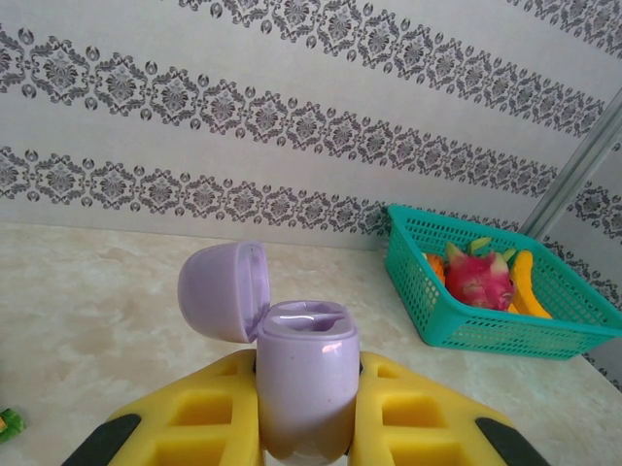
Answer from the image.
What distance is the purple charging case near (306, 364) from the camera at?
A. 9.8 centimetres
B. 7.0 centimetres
B. 7.0 centimetres
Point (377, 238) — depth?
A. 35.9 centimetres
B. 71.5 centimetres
B. 71.5 centimetres
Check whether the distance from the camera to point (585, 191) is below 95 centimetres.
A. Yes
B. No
A. Yes
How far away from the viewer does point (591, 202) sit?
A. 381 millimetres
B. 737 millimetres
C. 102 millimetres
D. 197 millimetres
B. 737 millimetres
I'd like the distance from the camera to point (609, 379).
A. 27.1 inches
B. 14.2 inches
A. 27.1 inches
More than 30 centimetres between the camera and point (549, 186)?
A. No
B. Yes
B. Yes
